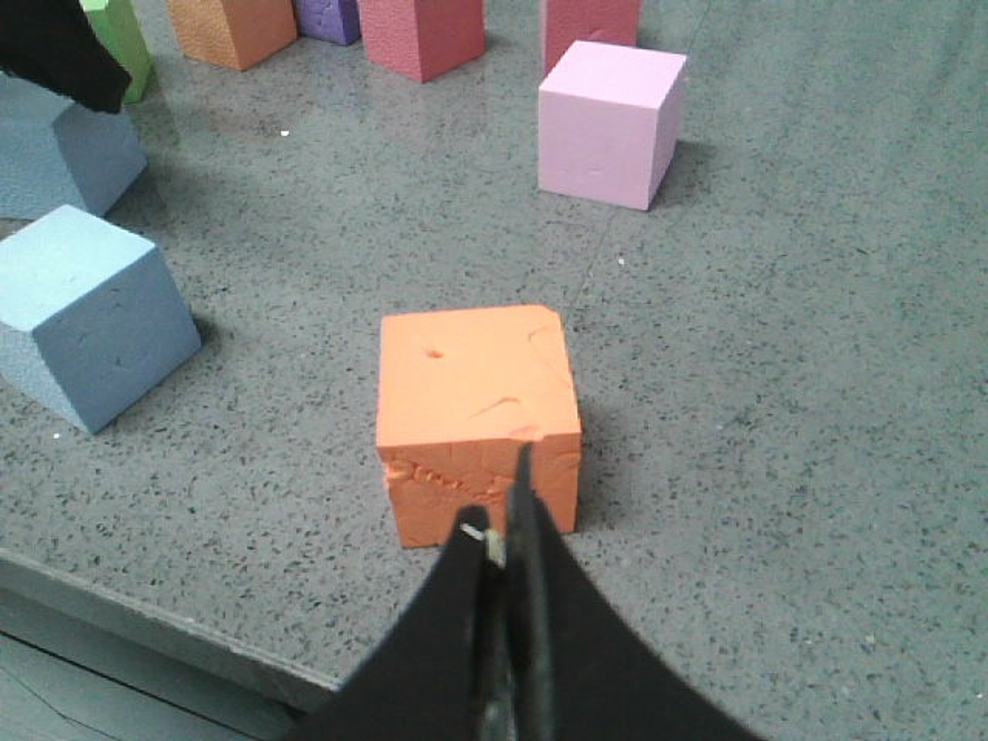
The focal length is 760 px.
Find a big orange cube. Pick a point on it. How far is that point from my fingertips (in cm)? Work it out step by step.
Where the fingertips would meet: at (508, 561), depth: about 11.7 cm
Big orange cube: at (477, 420), depth: about 23.5 cm
Ahead = object depth - fingertip depth = 23.5 - 11.7 = 11.8 cm
Right of the fingertips: about -0.6 cm
Down from the fingertips: about -1.1 cm
Straight-line distance = sqrt(ahead^2 + right^2 + down^2) = sqrt(11.8^2 + (-0.6)^2 + (-1.1)^2) = 11.9 cm
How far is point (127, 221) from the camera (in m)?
0.42
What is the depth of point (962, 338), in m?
0.33
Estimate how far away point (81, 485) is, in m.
0.29
